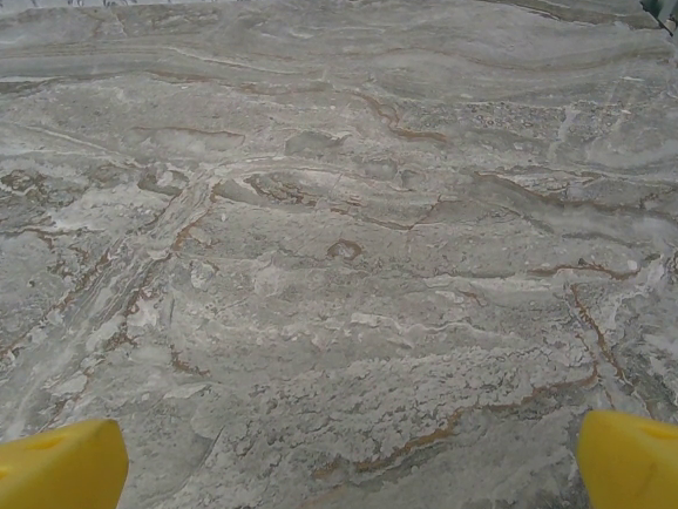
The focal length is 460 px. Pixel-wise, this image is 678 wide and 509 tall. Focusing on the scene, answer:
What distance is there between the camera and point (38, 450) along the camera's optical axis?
7.7cm

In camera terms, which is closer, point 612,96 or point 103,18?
point 612,96

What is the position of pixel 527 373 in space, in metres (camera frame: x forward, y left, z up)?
(0.165, -0.069, -0.044)

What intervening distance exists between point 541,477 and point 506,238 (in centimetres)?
10.2

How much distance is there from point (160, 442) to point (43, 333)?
0.071 m

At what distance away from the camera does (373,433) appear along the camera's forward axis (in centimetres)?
15.3

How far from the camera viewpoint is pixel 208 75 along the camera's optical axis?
0.301 metres

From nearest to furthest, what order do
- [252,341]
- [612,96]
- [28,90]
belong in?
[252,341], [612,96], [28,90]

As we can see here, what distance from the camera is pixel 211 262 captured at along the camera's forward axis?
20.3 cm

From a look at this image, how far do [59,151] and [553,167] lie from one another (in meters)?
0.267

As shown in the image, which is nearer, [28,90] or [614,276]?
[614,276]

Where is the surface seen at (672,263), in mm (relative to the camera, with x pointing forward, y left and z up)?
(194, -144, -4)

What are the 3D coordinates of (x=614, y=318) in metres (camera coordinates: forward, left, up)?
(0.178, -0.109, -0.025)

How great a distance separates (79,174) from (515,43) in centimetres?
28.9

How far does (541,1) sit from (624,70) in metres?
0.108

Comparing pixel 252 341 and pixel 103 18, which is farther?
pixel 103 18

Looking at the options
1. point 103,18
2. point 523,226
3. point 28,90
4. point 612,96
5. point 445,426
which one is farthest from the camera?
point 103,18

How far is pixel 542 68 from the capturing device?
29.6cm

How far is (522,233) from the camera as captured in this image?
207mm

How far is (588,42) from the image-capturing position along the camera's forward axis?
31.6 centimetres

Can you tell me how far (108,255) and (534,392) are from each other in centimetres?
18.6

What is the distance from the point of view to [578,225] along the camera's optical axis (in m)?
0.209

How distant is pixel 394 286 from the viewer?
19.1 centimetres
